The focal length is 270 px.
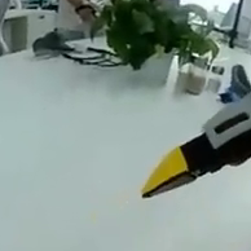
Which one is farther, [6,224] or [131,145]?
[131,145]

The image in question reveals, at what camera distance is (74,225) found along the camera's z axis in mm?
350

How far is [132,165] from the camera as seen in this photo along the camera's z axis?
19.10 inches

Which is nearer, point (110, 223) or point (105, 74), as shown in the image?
point (110, 223)

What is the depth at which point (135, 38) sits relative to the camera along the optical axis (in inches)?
31.24

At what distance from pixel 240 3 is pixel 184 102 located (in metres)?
1.740

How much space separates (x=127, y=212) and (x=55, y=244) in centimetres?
11.6

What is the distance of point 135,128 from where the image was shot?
1.985ft

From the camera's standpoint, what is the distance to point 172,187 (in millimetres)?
222

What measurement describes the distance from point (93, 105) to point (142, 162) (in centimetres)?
25.5

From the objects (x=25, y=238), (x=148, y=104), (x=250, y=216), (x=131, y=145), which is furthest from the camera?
(x=148, y=104)

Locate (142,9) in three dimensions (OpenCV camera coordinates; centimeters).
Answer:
(4.4, -34.8, 76.2)

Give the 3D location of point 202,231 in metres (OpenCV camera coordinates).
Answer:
(0.111, 0.150, 0.362)

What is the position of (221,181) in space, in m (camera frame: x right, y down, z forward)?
(0.177, 0.099, 0.471)

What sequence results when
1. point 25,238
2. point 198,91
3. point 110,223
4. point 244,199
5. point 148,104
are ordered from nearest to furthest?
1. point 25,238
2. point 110,223
3. point 244,199
4. point 148,104
5. point 198,91

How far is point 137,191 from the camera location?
42.6cm

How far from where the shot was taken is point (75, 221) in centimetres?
35.5

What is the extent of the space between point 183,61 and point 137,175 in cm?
53.4

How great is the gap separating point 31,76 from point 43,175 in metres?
0.509

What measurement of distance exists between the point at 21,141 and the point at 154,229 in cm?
31.8

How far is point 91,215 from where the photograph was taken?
36.9 cm

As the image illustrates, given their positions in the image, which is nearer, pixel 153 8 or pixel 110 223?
pixel 110 223

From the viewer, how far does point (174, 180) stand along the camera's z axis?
21.0 centimetres
